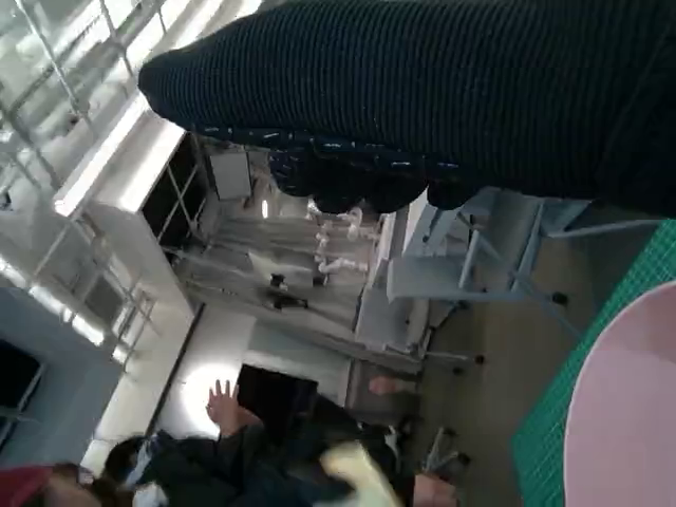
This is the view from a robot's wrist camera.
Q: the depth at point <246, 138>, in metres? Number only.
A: 0.085
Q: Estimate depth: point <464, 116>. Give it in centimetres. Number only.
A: 6.7
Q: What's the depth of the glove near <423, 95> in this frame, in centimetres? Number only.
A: 6.7
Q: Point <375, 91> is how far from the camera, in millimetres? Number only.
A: 70
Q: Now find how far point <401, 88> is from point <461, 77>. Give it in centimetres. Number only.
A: 0.9
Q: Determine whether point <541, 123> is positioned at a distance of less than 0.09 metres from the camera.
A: Yes
